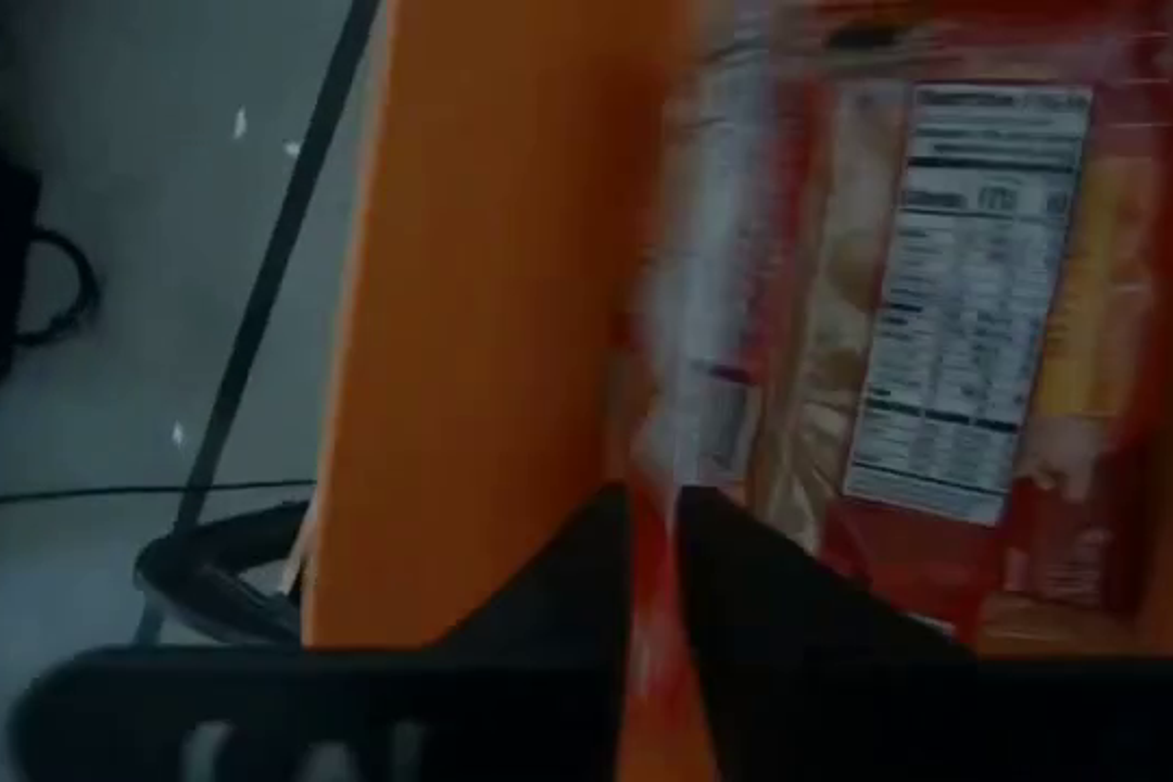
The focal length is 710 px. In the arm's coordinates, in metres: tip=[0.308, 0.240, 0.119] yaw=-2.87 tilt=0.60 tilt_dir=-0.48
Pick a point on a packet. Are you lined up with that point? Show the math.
Packet: at (952, 326)
Spot straight below the gripper: (798, 480)
Gap right in the picture ≈ 0.040 m
Gap up in the picture ≈ 0.041 m
Picture right, in the arm's axes = (cos(yaw), sin(yaw)) = (cos(-2.87), sin(-2.87)) = (-0.963, -0.268)
Picture up, in the arm's axes = (-sin(yaw), cos(yaw)) = (0.268, -0.963)
Move = gap right × picture right + gap up × picture up = 0.040 × (-0.963, -0.268) + 0.041 × (0.268, -0.963) = (-0.028, -0.050) m
Goal = tip + move = (0.308, 0.240) + (-0.028, -0.050) = (0.280, 0.190) m
Distance to move = √((-0.028)² + (-0.050)²) = 0.057 m
Lined up (within 0.02 m)? 0.057 ≥ 0.02, so no
